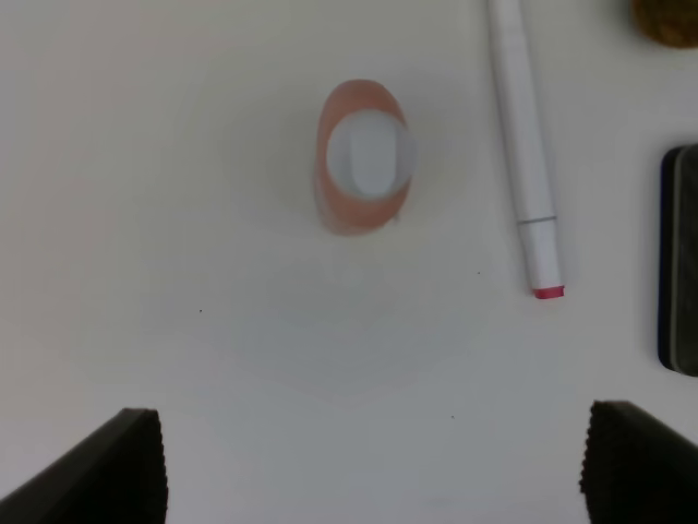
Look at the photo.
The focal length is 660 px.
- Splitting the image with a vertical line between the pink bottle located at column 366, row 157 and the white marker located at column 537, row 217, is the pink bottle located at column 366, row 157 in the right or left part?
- left
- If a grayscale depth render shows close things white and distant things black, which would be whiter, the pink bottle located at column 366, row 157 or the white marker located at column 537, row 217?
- the pink bottle
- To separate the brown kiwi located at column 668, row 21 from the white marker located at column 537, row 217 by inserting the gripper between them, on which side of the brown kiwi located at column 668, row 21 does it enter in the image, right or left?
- left
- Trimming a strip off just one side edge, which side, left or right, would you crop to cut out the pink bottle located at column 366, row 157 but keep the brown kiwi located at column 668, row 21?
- left
